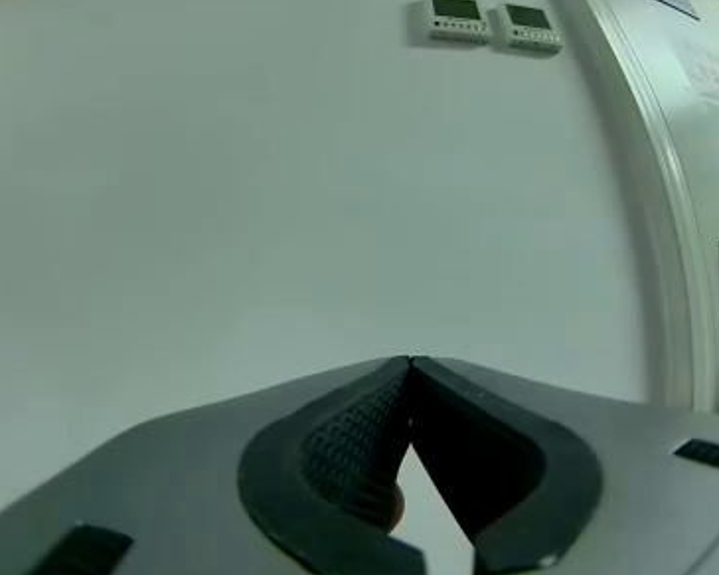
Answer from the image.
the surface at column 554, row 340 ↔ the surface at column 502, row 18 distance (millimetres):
431
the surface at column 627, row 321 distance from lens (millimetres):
261
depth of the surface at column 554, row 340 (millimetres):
265
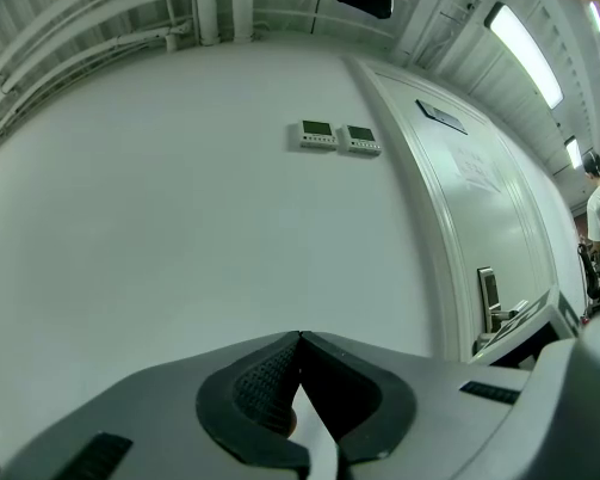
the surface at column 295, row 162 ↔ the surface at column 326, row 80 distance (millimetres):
448
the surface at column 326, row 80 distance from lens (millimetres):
516
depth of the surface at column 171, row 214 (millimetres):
281
